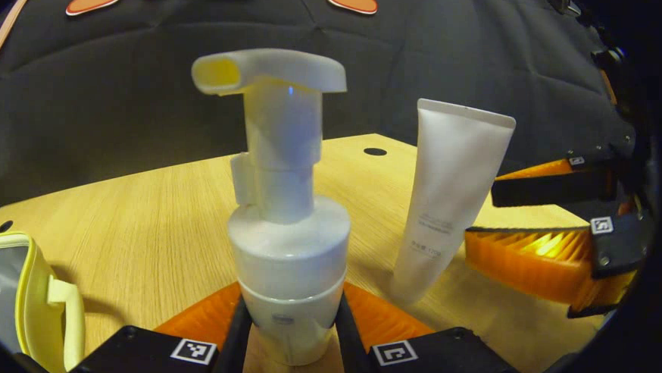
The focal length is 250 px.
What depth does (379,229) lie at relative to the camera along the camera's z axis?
310 millimetres

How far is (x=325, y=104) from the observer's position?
0.583 m

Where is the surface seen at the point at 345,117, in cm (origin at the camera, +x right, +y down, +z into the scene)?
(4.2, -21.2, 64.1)

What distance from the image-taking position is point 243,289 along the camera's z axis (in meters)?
0.093

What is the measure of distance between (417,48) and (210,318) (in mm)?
864

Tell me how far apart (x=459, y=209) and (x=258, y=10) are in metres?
0.521

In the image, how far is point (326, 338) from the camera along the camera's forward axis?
0.394 feet

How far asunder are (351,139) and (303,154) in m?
0.609

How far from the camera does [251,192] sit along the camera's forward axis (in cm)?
8.8

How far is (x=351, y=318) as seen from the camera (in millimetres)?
101

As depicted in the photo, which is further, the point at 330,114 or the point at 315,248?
the point at 330,114

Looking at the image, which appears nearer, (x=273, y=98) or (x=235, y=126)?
(x=273, y=98)

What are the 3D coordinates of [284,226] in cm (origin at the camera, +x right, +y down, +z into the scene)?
(-1.6, 1.6, 8.4)

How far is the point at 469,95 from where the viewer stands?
812 mm

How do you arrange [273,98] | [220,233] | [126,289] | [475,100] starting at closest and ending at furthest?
[273,98] < [126,289] < [220,233] < [475,100]

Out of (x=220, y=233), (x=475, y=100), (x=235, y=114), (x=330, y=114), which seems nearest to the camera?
(x=220, y=233)

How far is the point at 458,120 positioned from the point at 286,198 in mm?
113

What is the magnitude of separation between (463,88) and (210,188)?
0.981 meters

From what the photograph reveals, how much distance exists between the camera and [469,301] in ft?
0.639

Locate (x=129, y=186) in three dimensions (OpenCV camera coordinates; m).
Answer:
(-0.385, 0.001, 0.350)

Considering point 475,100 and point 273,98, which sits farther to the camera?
point 475,100

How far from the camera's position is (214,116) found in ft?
1.446

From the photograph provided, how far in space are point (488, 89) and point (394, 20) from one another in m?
0.569
